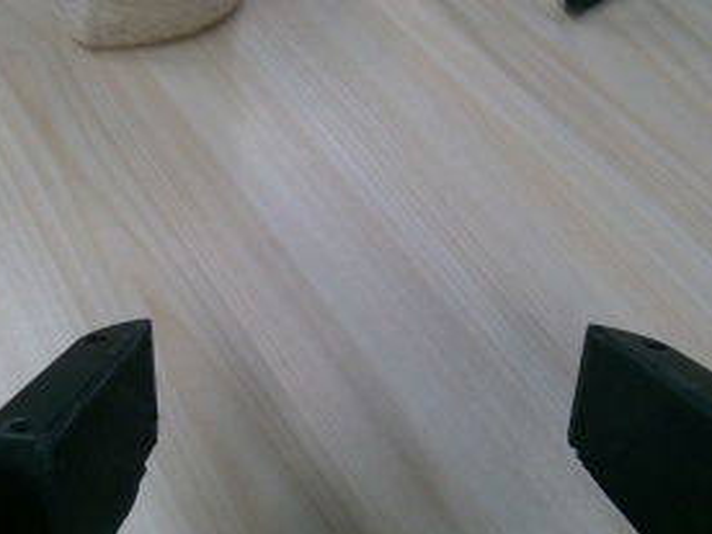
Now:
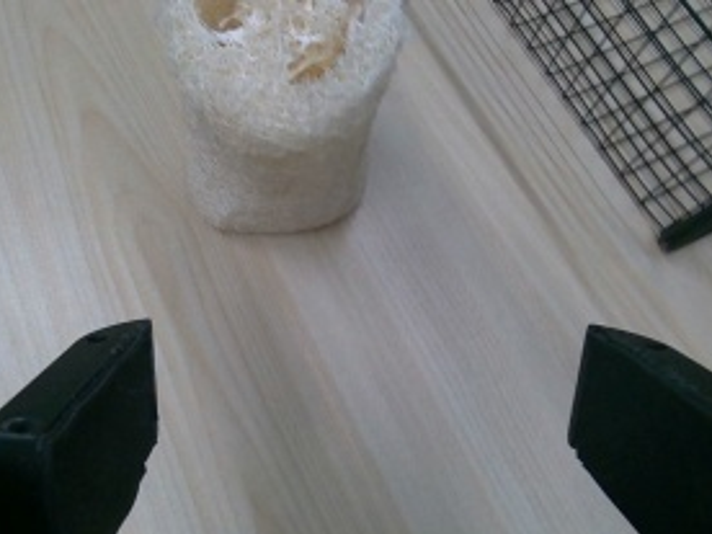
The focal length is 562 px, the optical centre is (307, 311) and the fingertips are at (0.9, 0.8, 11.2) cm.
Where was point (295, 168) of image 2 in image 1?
out of view
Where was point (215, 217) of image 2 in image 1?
[80, 33]
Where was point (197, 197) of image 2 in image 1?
[57, 12]
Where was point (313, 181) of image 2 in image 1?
out of view
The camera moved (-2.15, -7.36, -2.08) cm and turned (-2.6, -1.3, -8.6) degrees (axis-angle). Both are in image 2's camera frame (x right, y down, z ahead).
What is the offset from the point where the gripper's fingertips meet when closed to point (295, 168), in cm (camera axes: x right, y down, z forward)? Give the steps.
Match in image 1: out of view, so can't triangulate
Estimated depth ≈ 15.7 cm
Right of the camera = (x − centre x) × depth / focal length = (295 − 307) × 15.7 / 562 = -0.3 cm
Down from the camera = (y − centre y) × depth / focal length = (168 − 311) × 15.7 / 562 = -4.0 cm
From the fingertips = (right, down, depth) − fingertips = (-0.3, -4.0, 15.7) − (0.9, 0.8, 11.2) = (-1.2, -4.8, 4.5) cm
Between the fingers? no
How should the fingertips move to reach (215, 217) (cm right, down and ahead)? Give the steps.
Match in image 1: (80, 33)
Lens distortion: small
Without the rotation = (80, 33) rotated by (2.6, 1.3, 8.6) degrees = (136, -28)
Parallax in y = -28 − 217 = -245 px
Pixels from centre = -28 − 311 = -339 px
Depth = (focal length × move down − pixels from centre × move ahead) / parallax = (562 × (-7.36) − (-339) × (-2.08)) / (-245) = (-4136.32 − 705.12) / (-245) = -4841.44 / (-245) = 19.8 cm
Right of the camera = (x − centre x) × depth / focal length = (215 − 307) × 19.8 / 562 = -3.2 cm
Down from the camera = (y − centre y) × depth / focal length = (217 − 311) × 19.8 / 562 = -3.3 cm
From the fingertips = (right, down, depth) − fingertips = (-3.2, -3.3, 19.8) − (0.9, 0.8, 11.2) = (-4.1, -4.1, 8.6) cm
Between the fingers? no
